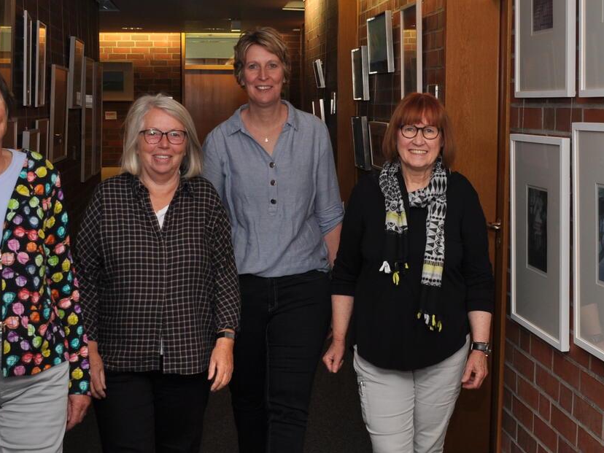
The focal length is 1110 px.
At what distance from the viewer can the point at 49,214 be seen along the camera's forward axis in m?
3.14

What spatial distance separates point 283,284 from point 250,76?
771 millimetres

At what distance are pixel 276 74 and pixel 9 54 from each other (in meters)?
2.48

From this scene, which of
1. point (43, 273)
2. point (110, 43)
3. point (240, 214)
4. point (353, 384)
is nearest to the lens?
point (43, 273)

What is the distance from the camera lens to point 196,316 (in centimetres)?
357

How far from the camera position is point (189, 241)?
11.7ft

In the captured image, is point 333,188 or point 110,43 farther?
point 110,43

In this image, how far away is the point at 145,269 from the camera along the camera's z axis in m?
3.51

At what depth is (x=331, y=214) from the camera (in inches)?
168

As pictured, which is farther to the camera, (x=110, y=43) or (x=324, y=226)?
(x=110, y=43)

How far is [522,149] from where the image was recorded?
3.86m

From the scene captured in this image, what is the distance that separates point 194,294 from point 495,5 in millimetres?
2055

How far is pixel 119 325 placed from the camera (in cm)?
351

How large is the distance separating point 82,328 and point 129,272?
12.5 inches

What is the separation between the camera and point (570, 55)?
340cm

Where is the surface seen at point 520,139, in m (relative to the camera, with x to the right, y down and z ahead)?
(0.76, -0.30, 3.87)

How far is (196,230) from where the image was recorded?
142 inches

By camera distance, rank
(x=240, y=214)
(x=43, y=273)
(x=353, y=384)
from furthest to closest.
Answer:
1. (x=353, y=384)
2. (x=240, y=214)
3. (x=43, y=273)

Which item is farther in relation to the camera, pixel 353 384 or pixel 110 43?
pixel 110 43

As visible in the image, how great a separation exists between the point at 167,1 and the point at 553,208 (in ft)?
28.8

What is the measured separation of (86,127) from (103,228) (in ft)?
22.1

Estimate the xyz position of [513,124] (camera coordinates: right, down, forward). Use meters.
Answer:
(0.78, -0.37, 4.07)

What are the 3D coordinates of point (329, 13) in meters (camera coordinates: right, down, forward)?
(0.25, -1.89, 10.00)
